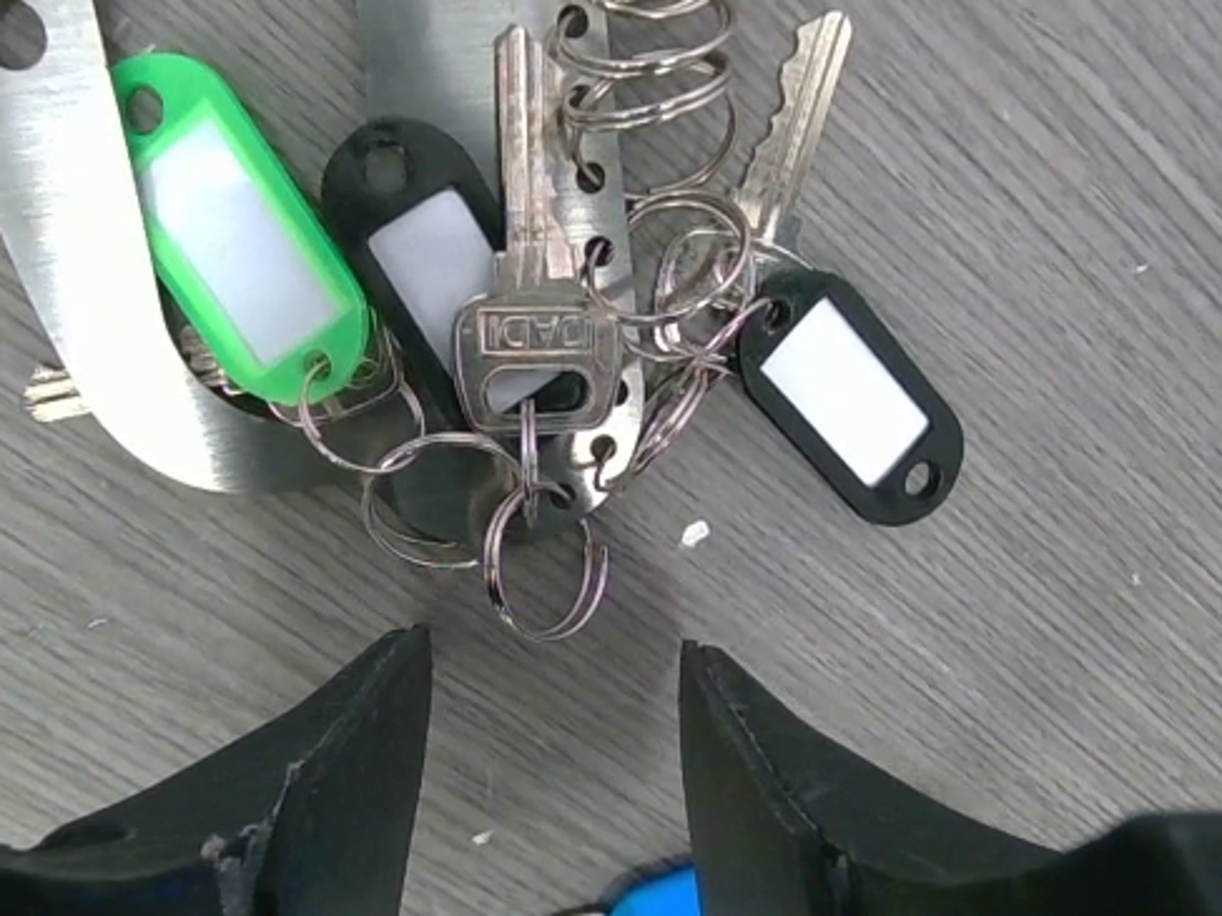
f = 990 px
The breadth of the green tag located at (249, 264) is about 2cm.
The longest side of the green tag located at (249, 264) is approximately 5cm.
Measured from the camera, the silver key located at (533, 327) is 14cm away.
